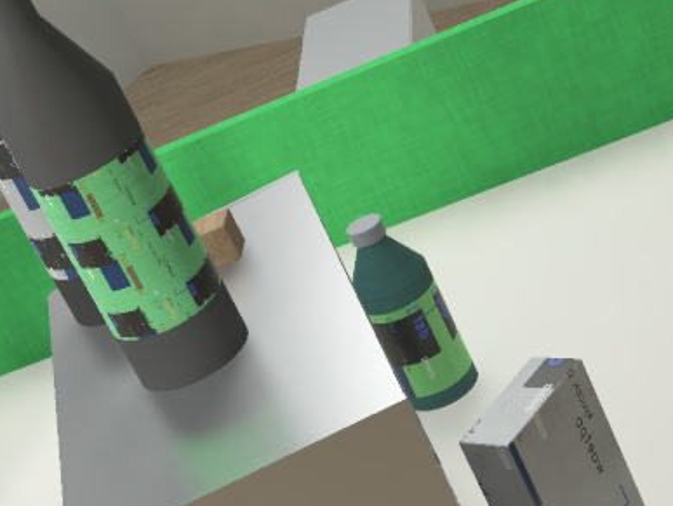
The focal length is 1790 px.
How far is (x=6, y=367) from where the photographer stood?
195.4cm

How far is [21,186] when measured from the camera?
119.1 cm

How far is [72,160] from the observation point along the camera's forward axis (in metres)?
1.03

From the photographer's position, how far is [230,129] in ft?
5.97

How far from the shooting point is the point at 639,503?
1.19 meters

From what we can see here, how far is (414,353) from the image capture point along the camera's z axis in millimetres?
1486
